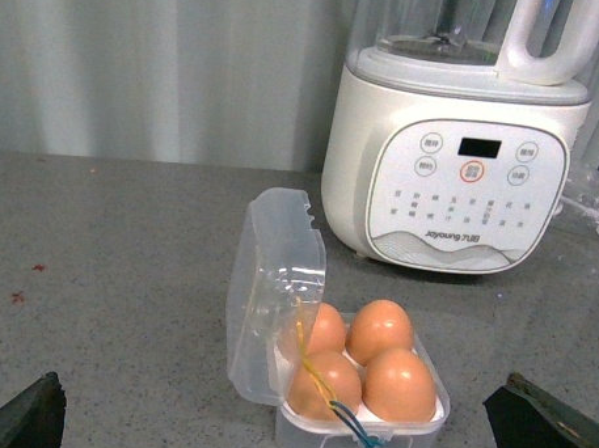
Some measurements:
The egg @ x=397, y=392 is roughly 3.8 centimetres across.
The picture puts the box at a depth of 24.7 centimetres.
